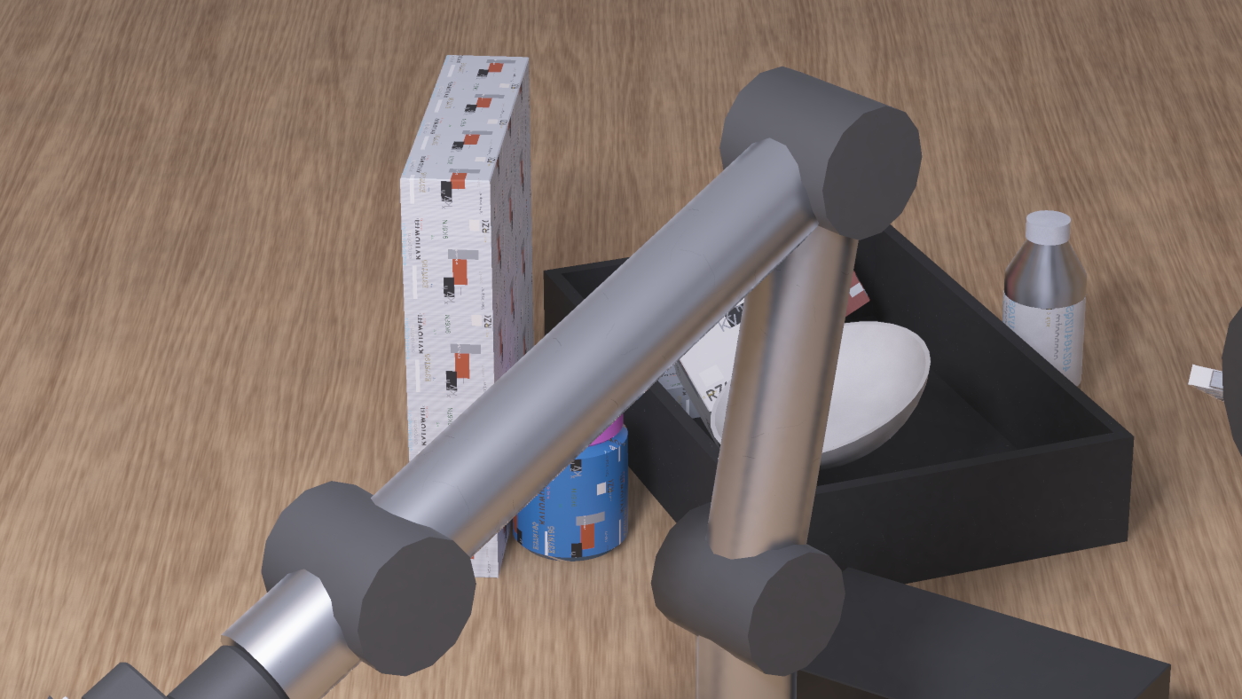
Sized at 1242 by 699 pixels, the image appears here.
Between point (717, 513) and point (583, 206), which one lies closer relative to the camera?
point (717, 513)

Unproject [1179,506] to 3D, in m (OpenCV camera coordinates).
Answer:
(0.364, 0.103, 2.321)

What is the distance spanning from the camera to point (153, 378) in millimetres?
2503

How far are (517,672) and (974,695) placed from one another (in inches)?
11.30

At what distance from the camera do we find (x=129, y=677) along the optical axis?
1.626 metres

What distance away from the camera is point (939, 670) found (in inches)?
80.27

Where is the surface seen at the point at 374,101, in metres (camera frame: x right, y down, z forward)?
(-0.207, -0.208, 2.991)

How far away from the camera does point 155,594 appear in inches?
87.37

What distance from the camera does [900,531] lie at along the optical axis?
2210mm

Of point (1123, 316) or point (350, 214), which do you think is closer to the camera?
point (1123, 316)

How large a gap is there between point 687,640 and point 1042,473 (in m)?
0.254

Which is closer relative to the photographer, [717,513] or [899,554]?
[717,513]

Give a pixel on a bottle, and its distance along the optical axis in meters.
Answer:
(1048, 294), 2.407 meters

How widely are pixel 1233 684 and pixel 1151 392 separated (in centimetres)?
39.9

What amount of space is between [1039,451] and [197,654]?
537mm

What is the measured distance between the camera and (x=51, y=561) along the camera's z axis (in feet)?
7.414

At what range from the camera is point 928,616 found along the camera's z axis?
209.6cm

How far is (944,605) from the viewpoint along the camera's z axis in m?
2.107
